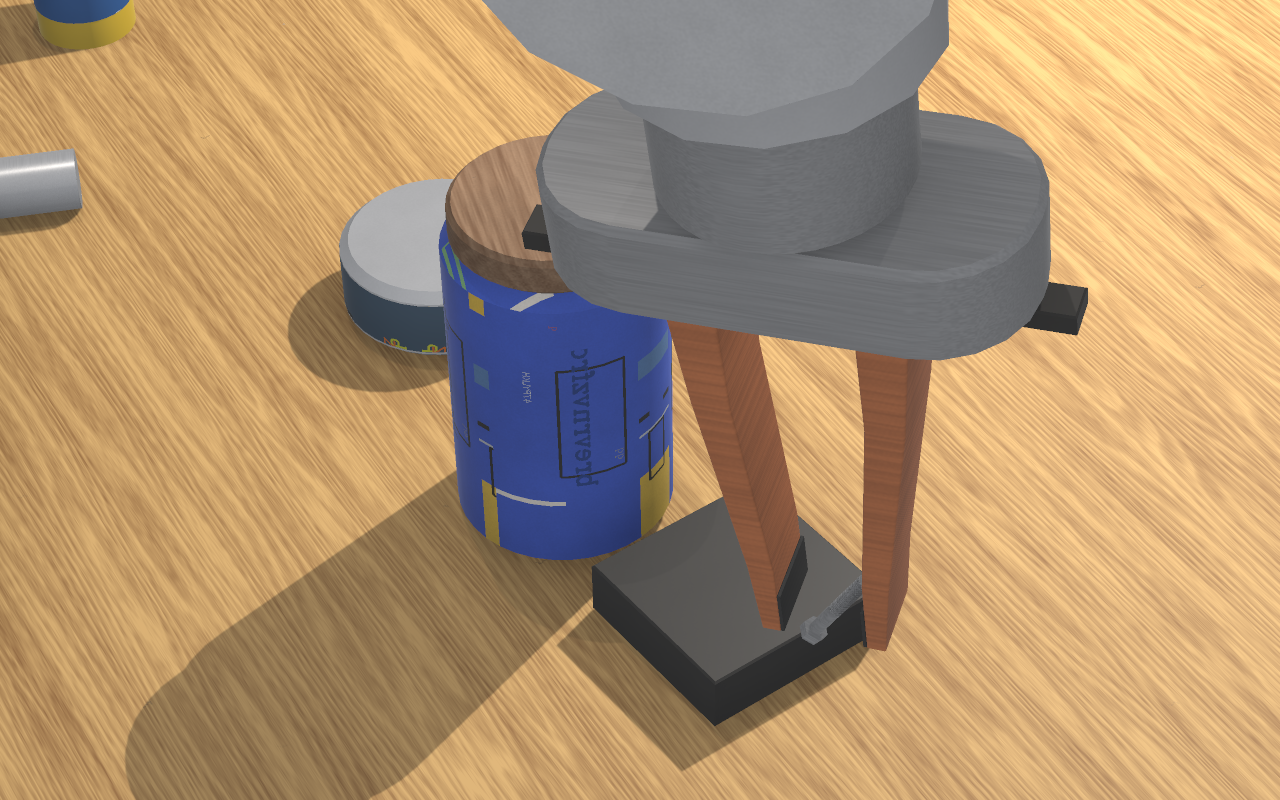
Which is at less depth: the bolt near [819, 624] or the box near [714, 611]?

The bolt

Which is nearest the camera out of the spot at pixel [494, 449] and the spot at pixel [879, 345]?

The spot at pixel [879, 345]

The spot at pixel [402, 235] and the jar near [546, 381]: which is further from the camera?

The spot at pixel [402, 235]

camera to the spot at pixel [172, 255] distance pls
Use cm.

124.1 centimetres

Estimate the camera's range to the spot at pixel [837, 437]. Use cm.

114.6 centimetres

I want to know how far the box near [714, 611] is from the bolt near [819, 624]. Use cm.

30.4 centimetres

